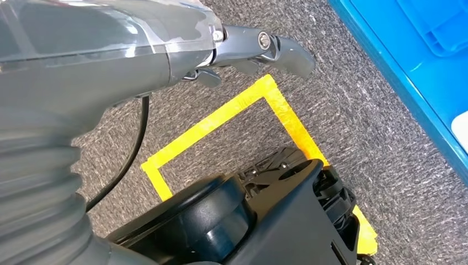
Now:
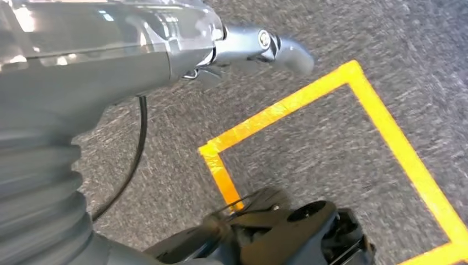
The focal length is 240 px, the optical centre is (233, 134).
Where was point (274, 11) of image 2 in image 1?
out of view
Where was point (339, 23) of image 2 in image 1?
out of view
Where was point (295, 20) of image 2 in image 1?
out of view
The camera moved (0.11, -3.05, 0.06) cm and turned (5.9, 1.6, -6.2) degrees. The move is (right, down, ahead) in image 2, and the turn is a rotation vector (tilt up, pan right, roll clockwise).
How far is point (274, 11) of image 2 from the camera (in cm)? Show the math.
In image 1: out of view, so can't triangulate
Depth ≈ 47.9 cm
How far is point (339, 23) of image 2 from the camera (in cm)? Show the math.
In image 1: out of view, so can't triangulate
Depth ≈ 45.3 cm
